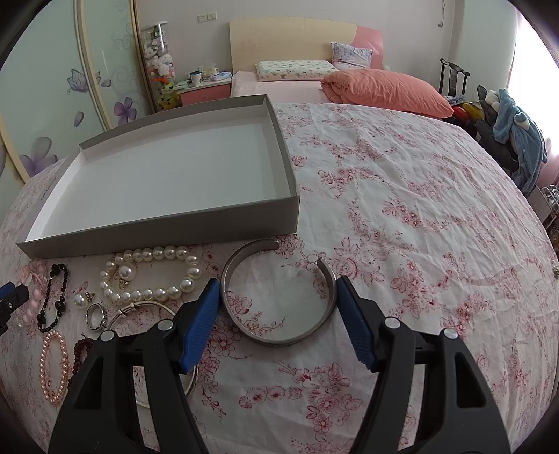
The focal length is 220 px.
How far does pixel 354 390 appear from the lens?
0.274 ft

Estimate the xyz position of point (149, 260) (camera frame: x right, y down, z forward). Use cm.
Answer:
(-9.3, 2.4, 13.3)

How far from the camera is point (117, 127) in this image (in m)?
0.232

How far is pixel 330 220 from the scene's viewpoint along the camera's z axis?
0.510 ft

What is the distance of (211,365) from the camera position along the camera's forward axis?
95 mm

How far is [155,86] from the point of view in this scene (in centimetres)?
145.9

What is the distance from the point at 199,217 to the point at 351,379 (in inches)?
4.88

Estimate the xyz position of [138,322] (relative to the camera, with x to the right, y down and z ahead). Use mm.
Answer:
(-89, 61, 106)

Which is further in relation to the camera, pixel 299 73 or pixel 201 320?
pixel 299 73

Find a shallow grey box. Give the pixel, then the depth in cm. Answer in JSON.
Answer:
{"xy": [157, 223], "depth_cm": 11.7}

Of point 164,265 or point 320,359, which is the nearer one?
point 320,359

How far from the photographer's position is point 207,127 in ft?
0.826

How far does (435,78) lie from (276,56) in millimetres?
2043

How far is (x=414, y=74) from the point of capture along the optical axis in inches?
66.79

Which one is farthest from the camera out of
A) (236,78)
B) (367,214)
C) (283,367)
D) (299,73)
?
(236,78)

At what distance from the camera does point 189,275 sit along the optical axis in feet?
0.413

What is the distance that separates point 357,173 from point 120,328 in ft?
0.761

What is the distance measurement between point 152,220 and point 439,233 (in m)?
0.213

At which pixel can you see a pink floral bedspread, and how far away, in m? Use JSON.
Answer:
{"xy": [402, 195], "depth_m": 0.173}
